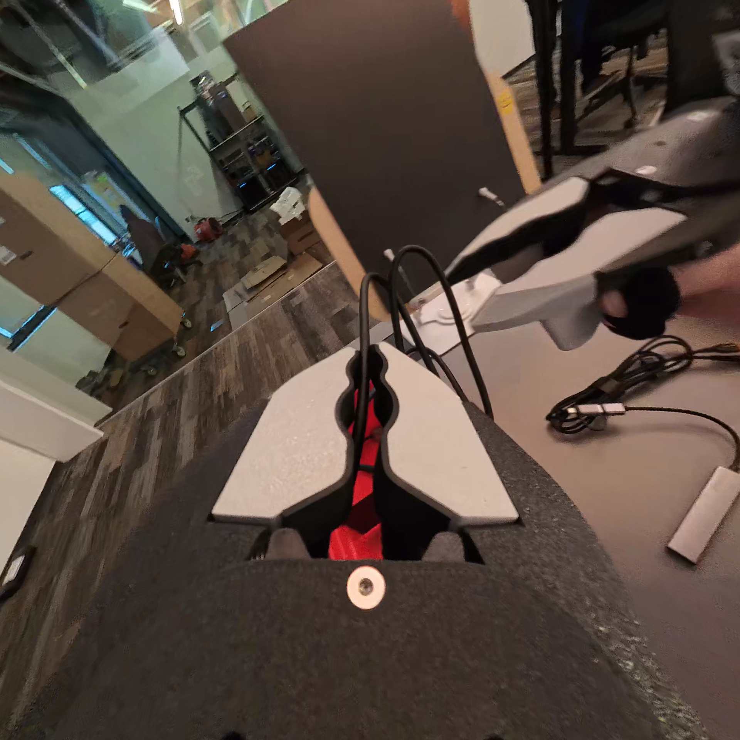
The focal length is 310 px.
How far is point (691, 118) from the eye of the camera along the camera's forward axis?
154 millimetres

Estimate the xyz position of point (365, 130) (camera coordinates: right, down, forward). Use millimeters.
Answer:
(-6, -336, 435)

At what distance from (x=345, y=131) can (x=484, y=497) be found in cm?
51.5

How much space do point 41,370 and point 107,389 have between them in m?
0.701

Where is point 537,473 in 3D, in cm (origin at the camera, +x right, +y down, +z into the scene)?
(3.9, 2.5, 7.3)

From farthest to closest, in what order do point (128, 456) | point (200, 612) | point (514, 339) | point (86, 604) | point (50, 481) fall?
point (50, 481) > point (128, 456) > point (86, 604) > point (514, 339) > point (200, 612)

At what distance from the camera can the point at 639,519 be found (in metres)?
0.324

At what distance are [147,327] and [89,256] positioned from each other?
2.138 feet

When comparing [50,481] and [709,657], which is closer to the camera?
[709,657]

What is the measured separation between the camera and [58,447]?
8.512ft

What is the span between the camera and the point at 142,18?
14.096 ft

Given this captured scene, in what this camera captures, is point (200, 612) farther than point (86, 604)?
No

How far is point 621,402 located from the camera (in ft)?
1.326

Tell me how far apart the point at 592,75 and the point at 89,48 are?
646.8cm

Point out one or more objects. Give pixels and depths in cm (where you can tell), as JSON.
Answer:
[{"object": "black cable", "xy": [416, 250]}, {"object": "grey table", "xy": [560, 360], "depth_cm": 47.9}, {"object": "grey hub", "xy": [708, 516], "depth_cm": 30.1}, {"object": "white stand", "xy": [441, 315], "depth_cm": 64.3}]

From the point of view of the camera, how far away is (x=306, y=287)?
2806 mm

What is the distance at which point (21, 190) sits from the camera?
2156 mm

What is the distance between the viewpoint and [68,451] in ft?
8.668
